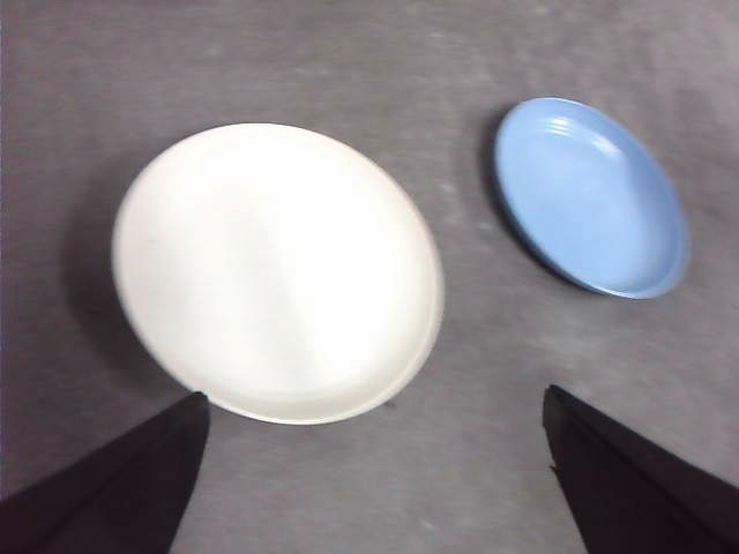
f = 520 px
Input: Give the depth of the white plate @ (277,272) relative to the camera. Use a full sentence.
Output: In this image, the depth of the white plate is roughly 349 millimeters.
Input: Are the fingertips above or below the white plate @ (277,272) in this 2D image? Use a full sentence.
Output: In the 2D image, the fingertips are below the white plate @ (277,272).
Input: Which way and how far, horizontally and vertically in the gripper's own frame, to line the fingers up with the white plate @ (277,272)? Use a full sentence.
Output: The in-plane displacement from the gripper axis to the white plate @ (277,272) amounts to 68 millimeters left and 48 millimeters down.
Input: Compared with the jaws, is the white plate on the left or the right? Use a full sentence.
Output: In the photo, the white plate is found to the left of the gripper.
